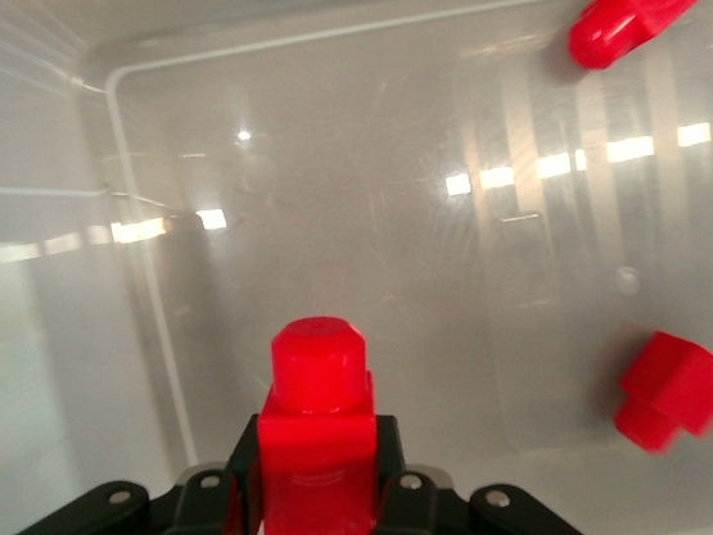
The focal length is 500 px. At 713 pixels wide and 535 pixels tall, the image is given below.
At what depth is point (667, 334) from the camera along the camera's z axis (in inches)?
10.18

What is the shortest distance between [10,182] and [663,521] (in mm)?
399

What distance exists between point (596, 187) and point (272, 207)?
169mm

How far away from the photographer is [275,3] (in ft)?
0.812

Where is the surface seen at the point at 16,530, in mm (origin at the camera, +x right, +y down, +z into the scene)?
(-186, 144, 266)

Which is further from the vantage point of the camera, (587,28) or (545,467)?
(545,467)

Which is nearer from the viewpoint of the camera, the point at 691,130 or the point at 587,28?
the point at 587,28

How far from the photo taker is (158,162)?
0.828 ft

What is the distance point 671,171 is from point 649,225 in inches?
1.18

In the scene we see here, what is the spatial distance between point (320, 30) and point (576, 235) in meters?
0.169

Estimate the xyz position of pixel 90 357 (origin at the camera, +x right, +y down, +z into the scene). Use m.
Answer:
(-0.141, 0.048, 0.261)

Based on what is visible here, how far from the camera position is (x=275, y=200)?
25.5 cm

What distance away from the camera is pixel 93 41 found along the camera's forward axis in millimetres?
248

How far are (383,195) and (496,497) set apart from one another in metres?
0.173

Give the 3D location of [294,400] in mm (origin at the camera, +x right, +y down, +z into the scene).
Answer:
(-16, 35, 129)

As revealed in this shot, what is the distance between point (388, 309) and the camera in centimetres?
26.1

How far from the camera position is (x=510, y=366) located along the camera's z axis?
0.267 meters

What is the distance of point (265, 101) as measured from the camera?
251mm

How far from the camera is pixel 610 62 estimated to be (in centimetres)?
23.8

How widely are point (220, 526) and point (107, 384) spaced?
0.201m
